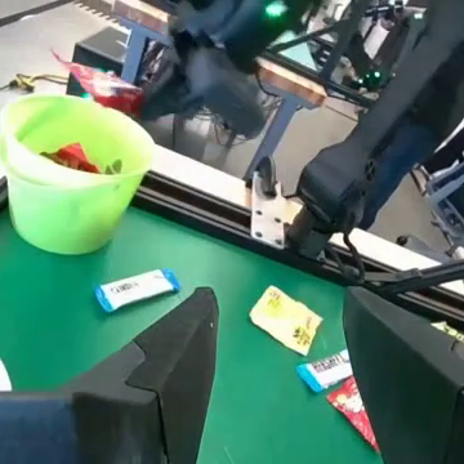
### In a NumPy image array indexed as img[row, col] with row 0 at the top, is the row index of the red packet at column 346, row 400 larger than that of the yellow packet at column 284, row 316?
yes

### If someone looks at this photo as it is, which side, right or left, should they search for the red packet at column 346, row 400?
right

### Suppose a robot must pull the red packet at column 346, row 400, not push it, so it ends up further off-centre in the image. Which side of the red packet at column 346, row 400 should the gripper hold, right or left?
right

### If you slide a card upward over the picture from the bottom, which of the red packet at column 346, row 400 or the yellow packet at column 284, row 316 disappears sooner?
the red packet

